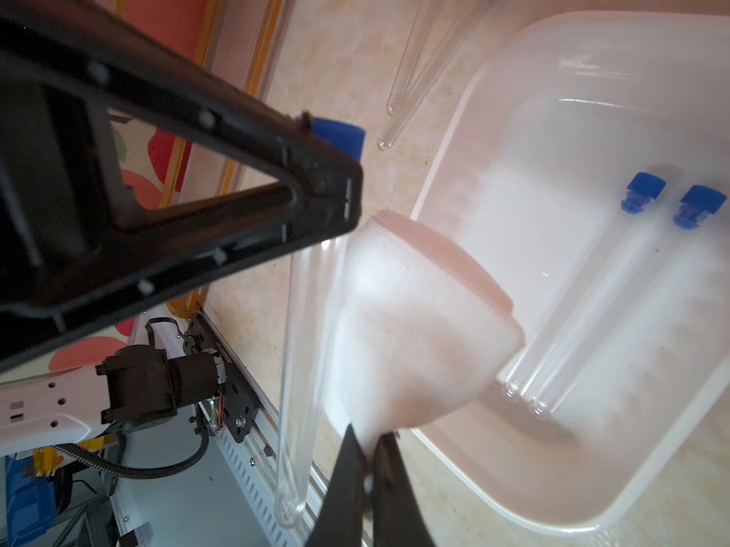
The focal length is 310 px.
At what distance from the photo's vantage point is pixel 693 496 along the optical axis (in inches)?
7.11

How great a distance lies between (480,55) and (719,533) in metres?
0.322

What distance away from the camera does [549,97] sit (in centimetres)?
21.8

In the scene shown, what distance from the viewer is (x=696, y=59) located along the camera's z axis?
0.158 m

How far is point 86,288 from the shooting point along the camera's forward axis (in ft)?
0.198

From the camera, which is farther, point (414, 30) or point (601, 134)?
point (414, 30)

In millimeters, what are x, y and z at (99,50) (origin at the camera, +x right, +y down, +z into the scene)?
(-38, -30, 43)

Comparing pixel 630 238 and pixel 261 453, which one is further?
pixel 261 453

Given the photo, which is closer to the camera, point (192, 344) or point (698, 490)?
point (698, 490)

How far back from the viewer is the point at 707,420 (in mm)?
177

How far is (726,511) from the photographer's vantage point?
17.3 centimetres

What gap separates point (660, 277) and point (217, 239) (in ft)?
0.781

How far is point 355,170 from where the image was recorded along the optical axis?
0.216 ft

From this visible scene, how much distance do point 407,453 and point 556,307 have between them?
0.581ft

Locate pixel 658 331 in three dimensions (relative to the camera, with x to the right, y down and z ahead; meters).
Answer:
(0.174, 0.032, 0.186)

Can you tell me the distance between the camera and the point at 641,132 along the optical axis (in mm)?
189

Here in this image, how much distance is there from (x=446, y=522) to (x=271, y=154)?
312mm
